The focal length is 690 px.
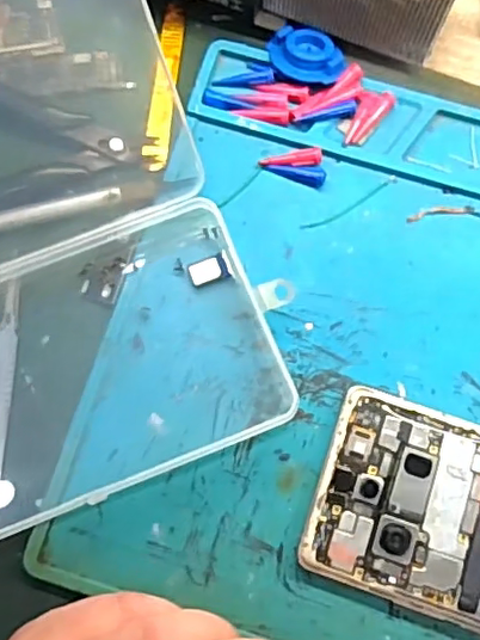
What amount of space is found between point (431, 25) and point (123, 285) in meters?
0.170

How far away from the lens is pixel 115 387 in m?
0.282

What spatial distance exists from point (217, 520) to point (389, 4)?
0.221 m

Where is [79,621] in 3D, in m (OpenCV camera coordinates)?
(-0.052, 0.098, 0.222)

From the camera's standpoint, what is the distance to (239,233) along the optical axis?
298 mm

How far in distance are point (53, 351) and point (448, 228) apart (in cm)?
17.6

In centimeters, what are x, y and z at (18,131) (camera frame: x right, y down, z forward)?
(-9.8, -8.3, 30.5)

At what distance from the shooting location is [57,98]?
311 mm

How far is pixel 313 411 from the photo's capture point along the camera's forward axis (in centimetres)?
28.1

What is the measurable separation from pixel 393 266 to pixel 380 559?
120 millimetres

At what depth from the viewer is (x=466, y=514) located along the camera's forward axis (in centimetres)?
26.5

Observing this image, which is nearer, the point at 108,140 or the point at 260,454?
the point at 260,454

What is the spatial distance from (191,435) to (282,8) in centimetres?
19.4

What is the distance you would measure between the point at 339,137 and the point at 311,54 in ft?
0.134

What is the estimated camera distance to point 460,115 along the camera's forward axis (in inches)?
12.19

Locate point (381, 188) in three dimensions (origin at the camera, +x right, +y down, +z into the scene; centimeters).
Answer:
(6.2, -5.8, 30.2)

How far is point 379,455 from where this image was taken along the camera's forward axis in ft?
0.890

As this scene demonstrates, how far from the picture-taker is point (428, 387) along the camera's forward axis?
0.283 metres

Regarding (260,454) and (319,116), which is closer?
(260,454)

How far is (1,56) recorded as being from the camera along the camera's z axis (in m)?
0.316
